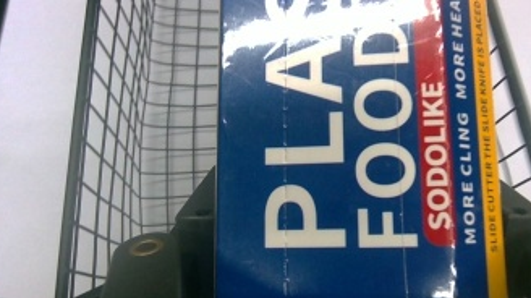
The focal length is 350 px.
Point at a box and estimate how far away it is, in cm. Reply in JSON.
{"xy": [361, 280], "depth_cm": 7.0}
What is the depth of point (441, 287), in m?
0.068
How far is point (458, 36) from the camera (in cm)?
7.4
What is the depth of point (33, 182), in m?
0.172
